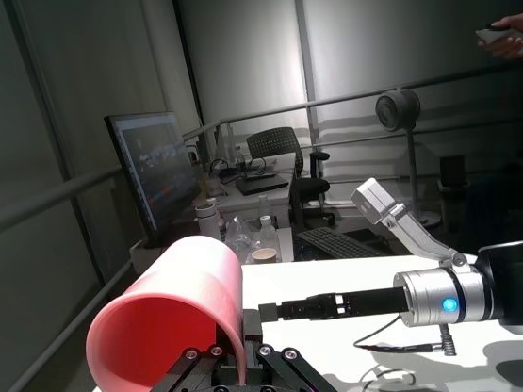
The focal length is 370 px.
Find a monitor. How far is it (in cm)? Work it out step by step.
Position in the image: (147, 140)
Endpoints: (139, 115), (176, 217)
Size in the image = sqrt((176 - 139)**2 + (217 - 115)**2) = 109 px
True size ~ 36.2 cm
Depth = focal length * true size / size in the image = 370 * 36.2 / 109 = 122.9 cm
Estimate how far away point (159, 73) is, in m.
2.558
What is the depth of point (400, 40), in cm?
271.6
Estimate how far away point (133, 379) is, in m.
0.172
